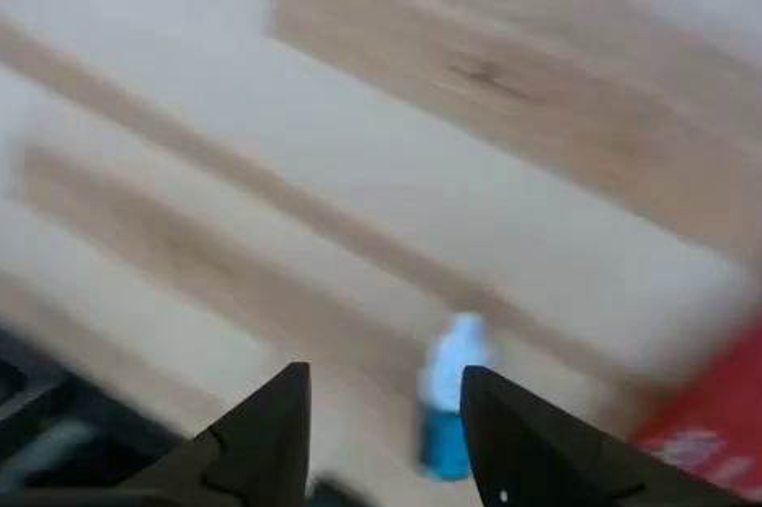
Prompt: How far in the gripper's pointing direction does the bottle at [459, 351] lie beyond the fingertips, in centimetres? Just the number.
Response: 4.2

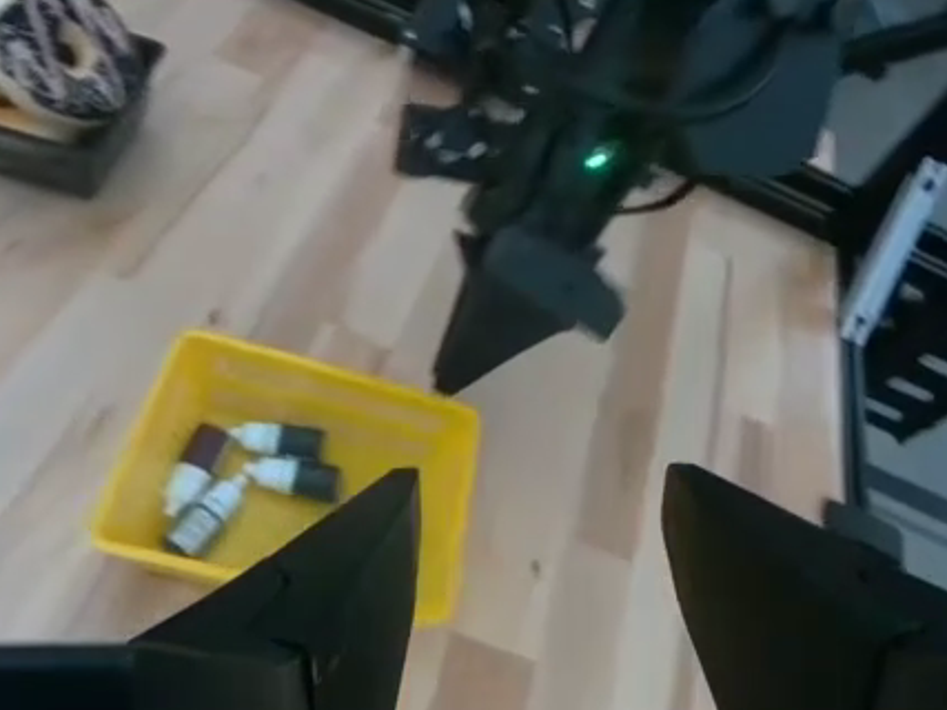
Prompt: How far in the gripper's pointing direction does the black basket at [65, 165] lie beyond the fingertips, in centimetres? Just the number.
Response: 33.5

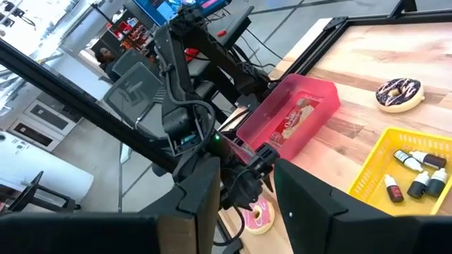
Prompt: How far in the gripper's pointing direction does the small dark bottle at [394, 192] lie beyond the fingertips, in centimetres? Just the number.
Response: 22.6

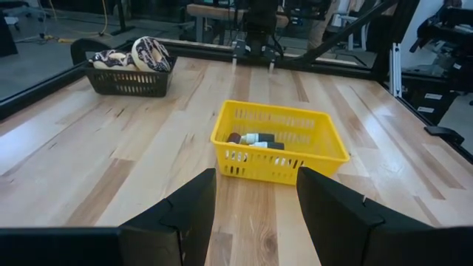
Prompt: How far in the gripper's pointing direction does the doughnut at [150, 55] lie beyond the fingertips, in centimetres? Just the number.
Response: 38.0

